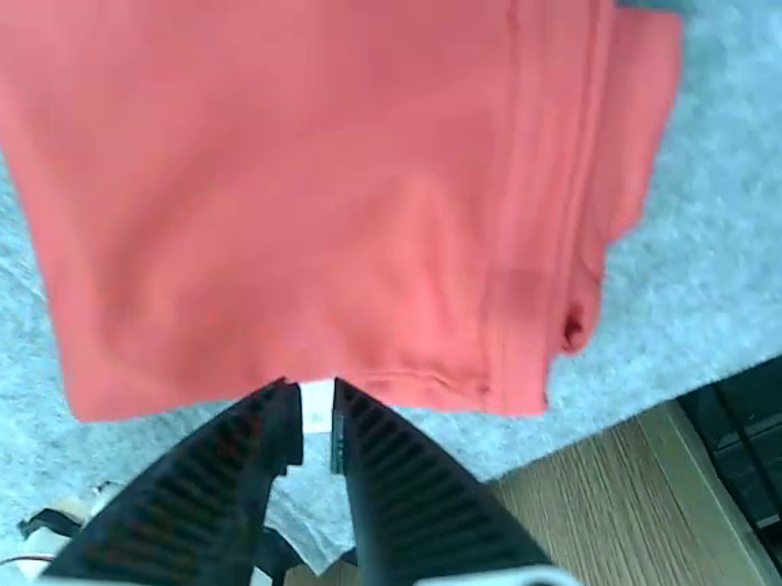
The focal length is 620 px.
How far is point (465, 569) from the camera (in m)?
0.084
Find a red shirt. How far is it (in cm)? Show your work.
Pixel: (279, 191)
Edge pixels: (25, 210), (639, 210)
Size in pixels = 639 - 25 = 614 px
Real size ≈ 17.4 cm
Depth = focal length · real size / size in pixels = 620 · 17.4 / 614 = 17.6 cm
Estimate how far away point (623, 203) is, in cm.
16.3
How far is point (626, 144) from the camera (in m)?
0.154
